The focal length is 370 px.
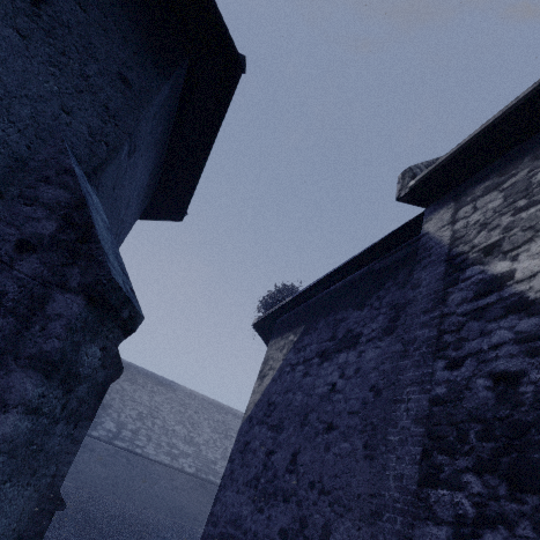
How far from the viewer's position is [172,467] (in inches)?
951

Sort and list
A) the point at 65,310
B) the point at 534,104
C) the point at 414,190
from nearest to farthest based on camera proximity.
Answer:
1. the point at 65,310
2. the point at 534,104
3. the point at 414,190

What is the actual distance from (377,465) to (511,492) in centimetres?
227

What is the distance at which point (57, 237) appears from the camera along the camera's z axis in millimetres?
2632

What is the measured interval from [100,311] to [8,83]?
1937 mm

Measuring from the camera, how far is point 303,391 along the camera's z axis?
264 inches

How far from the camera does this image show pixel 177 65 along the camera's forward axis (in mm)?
4440

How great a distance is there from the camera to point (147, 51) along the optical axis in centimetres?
406

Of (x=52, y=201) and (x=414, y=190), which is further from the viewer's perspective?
(x=414, y=190)

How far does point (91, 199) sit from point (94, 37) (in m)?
1.59

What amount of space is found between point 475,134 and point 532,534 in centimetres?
346

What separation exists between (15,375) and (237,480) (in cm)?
638

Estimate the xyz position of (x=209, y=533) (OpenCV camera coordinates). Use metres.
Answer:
(-1.23, 5.38, 7.18)

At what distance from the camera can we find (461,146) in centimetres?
403

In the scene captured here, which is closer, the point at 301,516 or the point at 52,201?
the point at 52,201

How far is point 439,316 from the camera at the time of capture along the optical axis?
3569mm

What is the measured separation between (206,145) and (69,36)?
2.41m

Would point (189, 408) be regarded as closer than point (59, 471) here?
No

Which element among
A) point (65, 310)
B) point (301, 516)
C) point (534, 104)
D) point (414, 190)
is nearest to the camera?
point (65, 310)

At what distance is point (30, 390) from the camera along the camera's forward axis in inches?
82.3

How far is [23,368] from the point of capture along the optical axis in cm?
216

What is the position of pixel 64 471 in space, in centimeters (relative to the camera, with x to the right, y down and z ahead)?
(-278, 272, 475)

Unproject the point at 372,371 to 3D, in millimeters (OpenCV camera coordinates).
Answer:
(1442, 1451, 5179)
